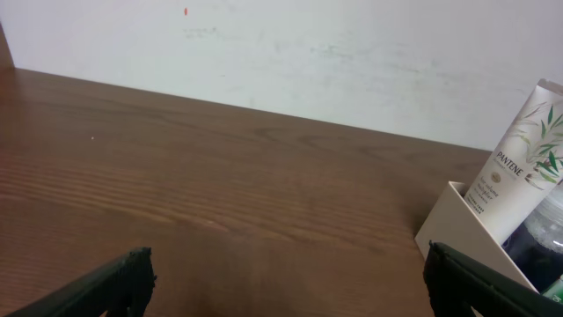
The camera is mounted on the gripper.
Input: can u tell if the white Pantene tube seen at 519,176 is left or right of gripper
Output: right
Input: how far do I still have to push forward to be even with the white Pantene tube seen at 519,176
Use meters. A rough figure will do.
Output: 0.14 m
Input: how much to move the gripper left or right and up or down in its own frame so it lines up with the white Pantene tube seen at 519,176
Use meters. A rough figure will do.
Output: 0.20 m to the right, 0.05 m down
